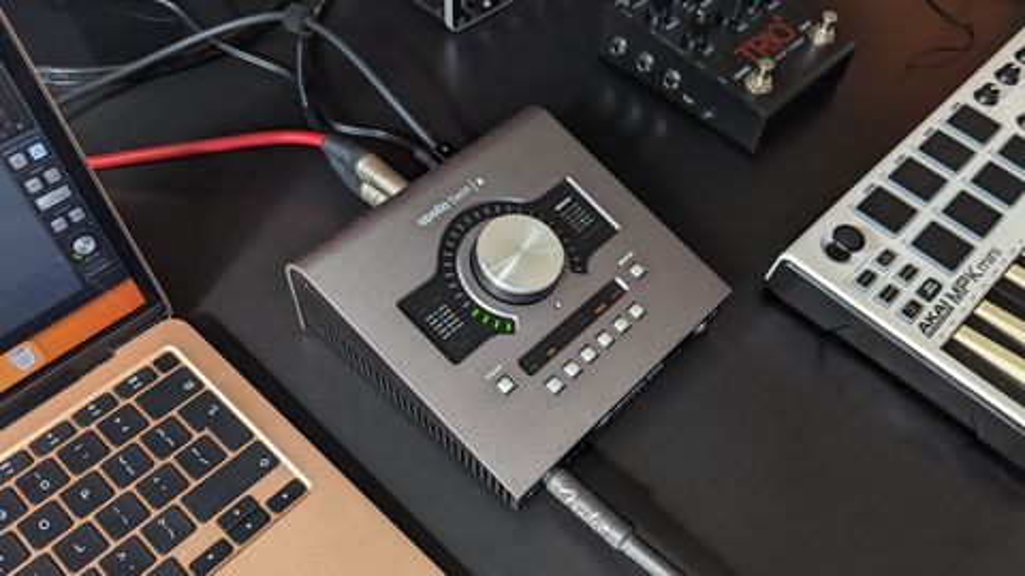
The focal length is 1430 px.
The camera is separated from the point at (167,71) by 74 centimetres.
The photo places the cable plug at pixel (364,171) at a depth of 68 centimetres.
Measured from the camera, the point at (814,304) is 68 centimetres away.
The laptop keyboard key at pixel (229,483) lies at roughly 60 centimetres from the camera.
